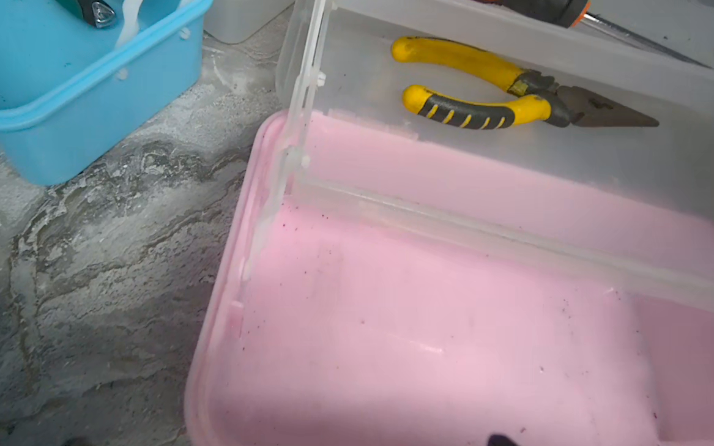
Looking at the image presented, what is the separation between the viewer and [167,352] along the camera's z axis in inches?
8.04

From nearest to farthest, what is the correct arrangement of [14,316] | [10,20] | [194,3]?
1. [14,316]
2. [194,3]
3. [10,20]

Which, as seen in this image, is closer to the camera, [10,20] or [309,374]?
[309,374]

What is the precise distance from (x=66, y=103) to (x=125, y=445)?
0.157m

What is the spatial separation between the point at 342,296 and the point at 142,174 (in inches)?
5.51

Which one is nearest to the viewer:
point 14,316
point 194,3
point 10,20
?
point 14,316

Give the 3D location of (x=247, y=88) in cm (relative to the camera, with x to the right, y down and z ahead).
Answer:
(-8.1, -9.3, 28.4)

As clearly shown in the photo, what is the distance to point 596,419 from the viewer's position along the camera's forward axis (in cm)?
25.8

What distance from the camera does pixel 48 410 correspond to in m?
0.179

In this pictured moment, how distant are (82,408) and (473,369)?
20.1 cm

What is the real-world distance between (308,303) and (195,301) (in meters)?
0.062

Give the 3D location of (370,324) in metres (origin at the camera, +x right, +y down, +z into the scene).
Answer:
(0.005, 0.051, 0.237)

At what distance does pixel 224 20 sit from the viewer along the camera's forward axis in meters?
0.281

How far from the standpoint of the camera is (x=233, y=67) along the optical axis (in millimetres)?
290

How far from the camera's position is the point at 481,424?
0.237 metres

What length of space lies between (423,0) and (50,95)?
0.186 metres

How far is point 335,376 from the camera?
0.223 m

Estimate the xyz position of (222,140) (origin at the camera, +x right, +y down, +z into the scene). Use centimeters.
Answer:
(-9.1, -5.2, 26.1)

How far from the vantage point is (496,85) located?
257mm

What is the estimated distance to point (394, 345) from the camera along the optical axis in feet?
0.777

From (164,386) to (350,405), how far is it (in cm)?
9.5

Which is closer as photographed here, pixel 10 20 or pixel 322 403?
pixel 322 403

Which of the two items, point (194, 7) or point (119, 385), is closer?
point (119, 385)
